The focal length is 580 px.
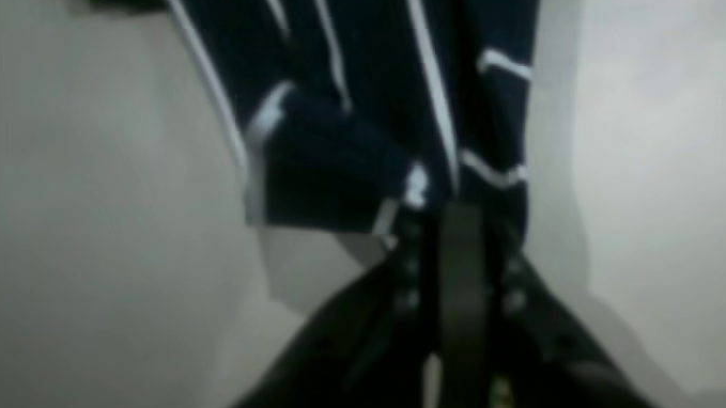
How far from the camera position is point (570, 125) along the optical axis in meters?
0.157

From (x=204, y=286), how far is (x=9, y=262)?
0.073 metres

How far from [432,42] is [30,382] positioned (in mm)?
175

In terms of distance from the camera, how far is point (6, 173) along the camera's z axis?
218 millimetres

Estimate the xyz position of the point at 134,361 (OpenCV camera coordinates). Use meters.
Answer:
(-0.074, 0.052, 0.197)

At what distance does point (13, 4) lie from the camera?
0.222 metres

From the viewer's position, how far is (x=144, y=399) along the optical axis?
19.5 centimetres

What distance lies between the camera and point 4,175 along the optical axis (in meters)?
0.218

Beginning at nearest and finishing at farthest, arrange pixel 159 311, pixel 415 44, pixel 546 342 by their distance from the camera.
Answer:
1. pixel 546 342
2. pixel 415 44
3. pixel 159 311

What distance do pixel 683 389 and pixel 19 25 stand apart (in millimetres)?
239

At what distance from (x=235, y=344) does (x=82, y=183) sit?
0.075 meters

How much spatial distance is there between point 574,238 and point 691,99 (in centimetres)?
4.8

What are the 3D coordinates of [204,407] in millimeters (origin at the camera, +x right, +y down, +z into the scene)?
(-50, 65, 187)

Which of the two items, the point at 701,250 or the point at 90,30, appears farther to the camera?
the point at 90,30

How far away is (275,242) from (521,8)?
0.097 metres

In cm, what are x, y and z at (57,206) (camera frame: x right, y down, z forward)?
(-10.0, 0.2, 21.1)

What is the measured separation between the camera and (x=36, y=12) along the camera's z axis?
21.8cm

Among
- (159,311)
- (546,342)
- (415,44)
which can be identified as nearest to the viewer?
(546,342)

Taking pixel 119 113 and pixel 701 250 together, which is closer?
pixel 701 250

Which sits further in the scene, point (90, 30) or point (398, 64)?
point (90, 30)

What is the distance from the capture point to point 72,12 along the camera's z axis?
0.214 m

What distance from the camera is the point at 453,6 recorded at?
144 mm

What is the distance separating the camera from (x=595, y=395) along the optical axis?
0.067m
